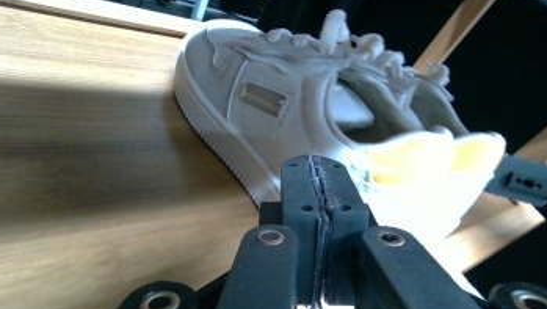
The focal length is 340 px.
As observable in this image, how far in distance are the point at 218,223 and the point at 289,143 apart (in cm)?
4.9

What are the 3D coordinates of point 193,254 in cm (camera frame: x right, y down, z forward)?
(-2.9, 3.7, 12.5)

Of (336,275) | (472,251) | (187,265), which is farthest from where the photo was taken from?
(472,251)

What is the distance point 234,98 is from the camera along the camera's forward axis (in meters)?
0.139

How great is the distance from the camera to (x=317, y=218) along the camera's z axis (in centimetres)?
7.8

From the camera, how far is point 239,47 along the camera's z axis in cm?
14.7

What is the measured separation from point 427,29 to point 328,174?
4.448 feet

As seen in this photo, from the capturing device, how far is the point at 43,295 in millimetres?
95

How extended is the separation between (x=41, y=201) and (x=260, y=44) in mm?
100

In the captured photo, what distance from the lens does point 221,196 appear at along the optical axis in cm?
15.2

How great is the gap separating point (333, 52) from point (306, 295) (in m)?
0.092

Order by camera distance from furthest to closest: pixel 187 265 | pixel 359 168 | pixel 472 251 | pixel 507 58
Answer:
pixel 507 58, pixel 472 251, pixel 187 265, pixel 359 168

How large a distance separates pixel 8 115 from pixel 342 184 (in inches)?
5.06

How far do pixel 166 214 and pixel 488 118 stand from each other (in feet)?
3.891

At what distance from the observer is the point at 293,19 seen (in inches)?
63.84

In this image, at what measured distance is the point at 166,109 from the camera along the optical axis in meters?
0.176

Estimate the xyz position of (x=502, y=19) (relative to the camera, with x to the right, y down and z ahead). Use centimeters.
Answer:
(68.7, -40.5, 101.0)

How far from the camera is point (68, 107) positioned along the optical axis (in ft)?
0.482

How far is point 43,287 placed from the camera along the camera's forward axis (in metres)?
0.096

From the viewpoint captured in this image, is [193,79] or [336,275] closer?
[336,275]

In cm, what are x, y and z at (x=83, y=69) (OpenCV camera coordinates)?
(-9.2, -4.1, 16.7)

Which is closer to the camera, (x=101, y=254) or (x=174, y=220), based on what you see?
(x=101, y=254)

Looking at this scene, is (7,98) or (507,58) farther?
(507,58)
